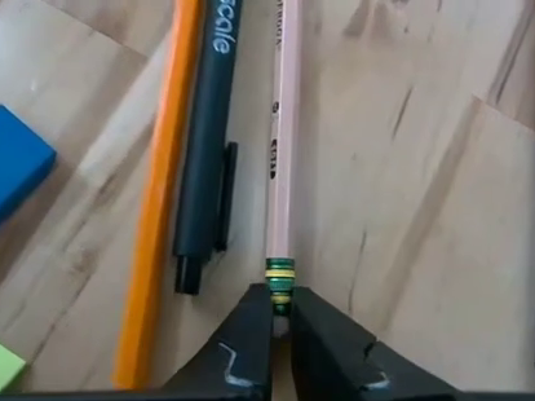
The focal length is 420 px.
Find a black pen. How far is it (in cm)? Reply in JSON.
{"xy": [204, 207], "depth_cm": 9.0}
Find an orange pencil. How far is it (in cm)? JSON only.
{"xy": [133, 361], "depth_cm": 8.7}
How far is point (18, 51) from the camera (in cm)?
9.7
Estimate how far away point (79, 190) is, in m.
0.092
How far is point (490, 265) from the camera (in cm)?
10.3
